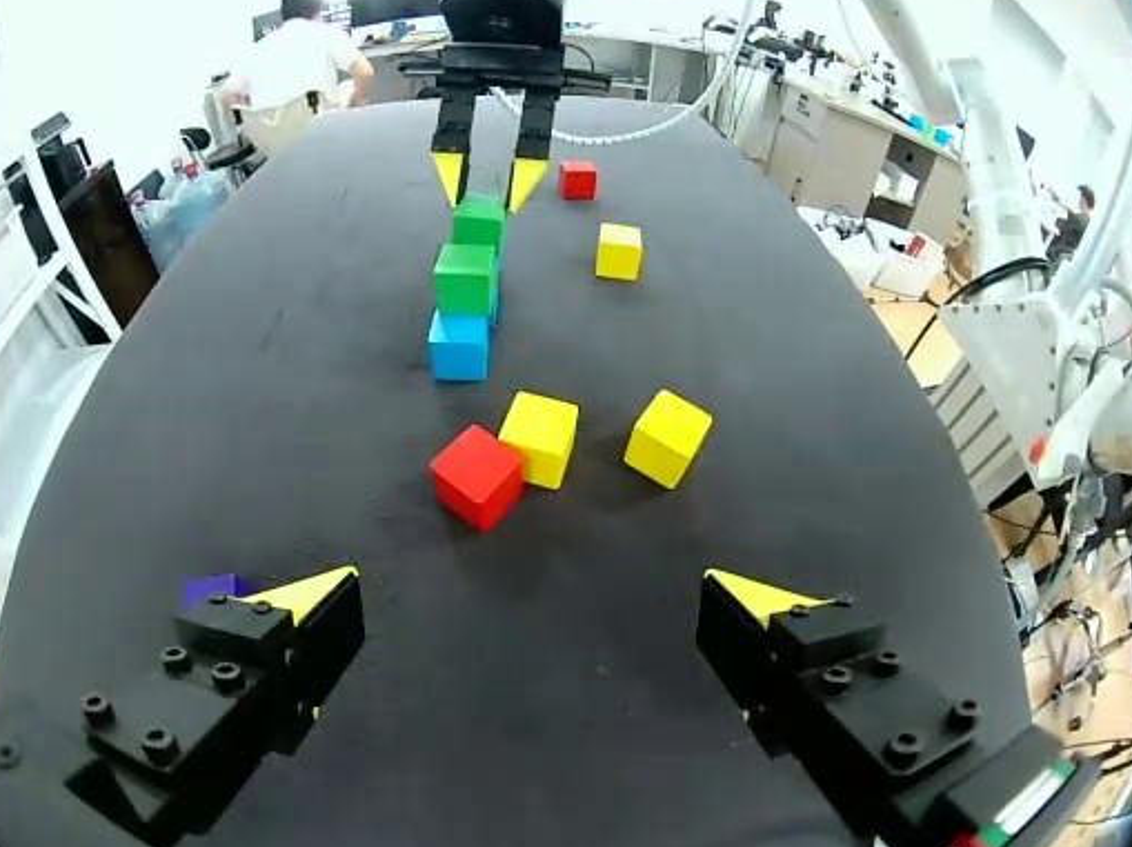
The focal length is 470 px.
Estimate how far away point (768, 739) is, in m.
0.063
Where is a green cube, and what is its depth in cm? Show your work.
Pixel: (465, 274)
Edge pixels: (434, 280), (494, 280)
Size in the image = 494 - 434 = 60 px
Actual size ≈ 3.2 cm
Depth = focal length · actual size / size in the image = 470 · 3.2 / 60 = 25.1 cm
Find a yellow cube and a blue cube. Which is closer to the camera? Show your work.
Yellow cube: at (539, 427), depth ≈ 21.2 cm
Blue cube: at (454, 334), depth ≈ 24.9 cm
Depths: 21.2 < 24.9
Closer to the camera: yellow cube
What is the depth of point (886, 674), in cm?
5.2
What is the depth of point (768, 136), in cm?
179.4
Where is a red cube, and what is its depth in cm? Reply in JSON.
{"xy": [479, 474], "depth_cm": 19.6}
